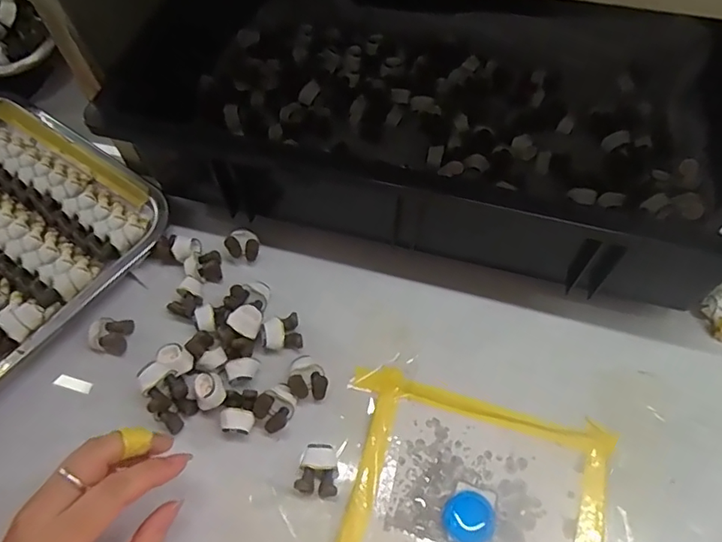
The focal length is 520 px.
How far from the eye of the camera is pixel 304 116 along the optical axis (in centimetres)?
44.5

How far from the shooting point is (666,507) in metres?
0.32

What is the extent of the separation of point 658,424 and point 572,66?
0.31 meters

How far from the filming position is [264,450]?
1.099 feet

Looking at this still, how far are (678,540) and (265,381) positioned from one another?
27.0cm

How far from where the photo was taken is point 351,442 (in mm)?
340

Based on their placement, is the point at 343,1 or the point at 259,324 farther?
the point at 343,1

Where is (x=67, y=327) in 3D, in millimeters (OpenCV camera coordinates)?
(-204, 39, 364)

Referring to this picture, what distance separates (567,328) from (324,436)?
0.616 feet

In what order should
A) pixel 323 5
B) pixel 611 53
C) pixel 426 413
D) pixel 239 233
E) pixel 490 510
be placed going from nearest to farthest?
1. pixel 490 510
2. pixel 426 413
3. pixel 239 233
4. pixel 611 53
5. pixel 323 5

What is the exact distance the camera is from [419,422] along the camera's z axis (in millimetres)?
343

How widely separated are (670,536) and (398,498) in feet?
0.53

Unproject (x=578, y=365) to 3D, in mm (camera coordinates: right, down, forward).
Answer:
(151, 66, 364)

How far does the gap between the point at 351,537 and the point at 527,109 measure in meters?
0.36

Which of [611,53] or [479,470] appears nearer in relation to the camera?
[479,470]

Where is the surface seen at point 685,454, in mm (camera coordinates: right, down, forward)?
(208, 117, 335)

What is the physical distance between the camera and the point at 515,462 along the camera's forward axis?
0.33 m

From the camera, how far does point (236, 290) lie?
14.66 inches

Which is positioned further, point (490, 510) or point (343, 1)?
point (343, 1)

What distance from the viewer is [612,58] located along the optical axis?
0.46 meters

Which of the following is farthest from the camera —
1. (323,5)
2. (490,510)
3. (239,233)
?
(323,5)

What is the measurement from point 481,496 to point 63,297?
313mm

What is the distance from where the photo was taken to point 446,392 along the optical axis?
35.6 centimetres
